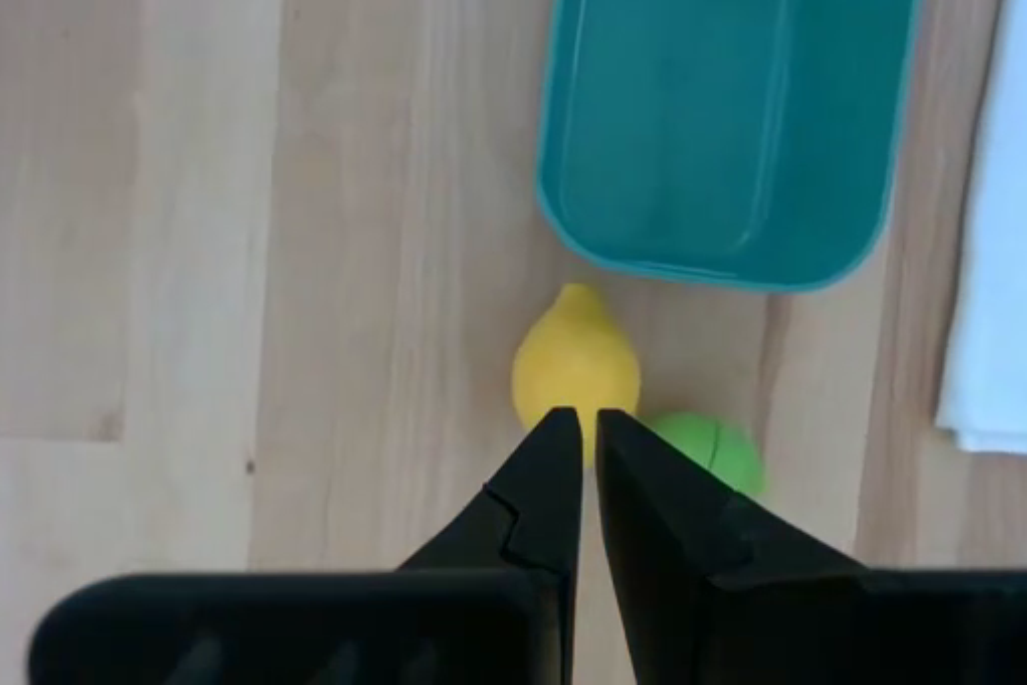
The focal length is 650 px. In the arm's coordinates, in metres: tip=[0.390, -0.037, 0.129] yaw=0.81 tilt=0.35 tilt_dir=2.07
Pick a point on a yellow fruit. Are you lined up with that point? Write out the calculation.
Yellow fruit: at (575, 354)
Where the gripper would land: (530, 384)
Error right in the picture: about 0.015 m
Error up in the picture: about 0.010 m
Picture right, in the arm's axes = (cos(yaw), sin(yaw)) = (cos(0.81), sin(0.81)) = (0.689, 0.724)
Picture up, in the arm's axes = (-sin(yaw), cos(yaw)) = (-0.724, 0.689)
Move = error right * picture right + error up * picture up = 0.015 * (0.689, 0.724) + 0.010 * (-0.724, 0.689) = (0.003, 0.018) m
Target = tip + move = (0.390, -0.037) + (0.003, 0.018) = (0.393, -0.019) m
Length of the move = sqrt(0.003^2 + 0.018^2) = 0.018 m
Lined up (within 0.02 m)? 0.018 < 0.02, so yes
